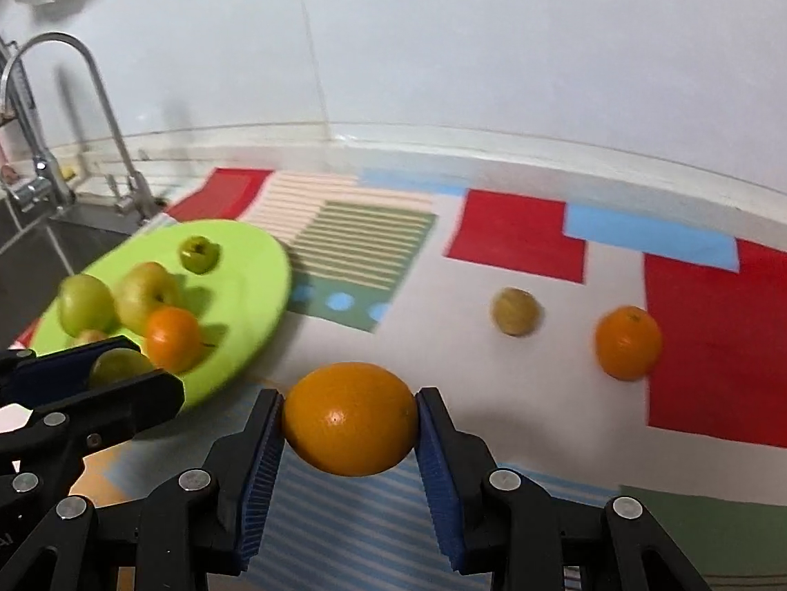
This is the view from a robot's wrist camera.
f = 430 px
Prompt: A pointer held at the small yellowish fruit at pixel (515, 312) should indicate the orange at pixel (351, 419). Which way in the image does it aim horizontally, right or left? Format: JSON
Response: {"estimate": "left"}

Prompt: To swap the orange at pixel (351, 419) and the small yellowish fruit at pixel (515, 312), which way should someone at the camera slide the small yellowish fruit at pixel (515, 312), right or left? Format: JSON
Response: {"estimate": "left"}

